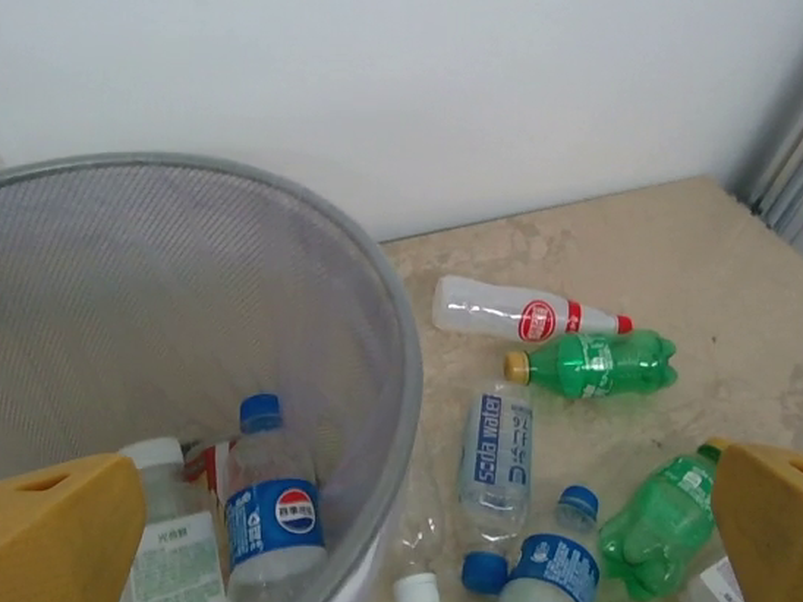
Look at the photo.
> If I rotate the picture 90 degrees clockwise, is the gripper above or below the green bottle seen at (581, 365)?
above
> The arm sets a ruler down so it separates the green bottle seen at (581, 365) from the white cap seen at (415, 592). Which side of the ruler is the green bottle seen at (581, 365) on in the image, right or left?
right
> Which of the gripper's sides, left or right, faces away from the blue cap seen at (484, 569) from the wrist camera's view?
left
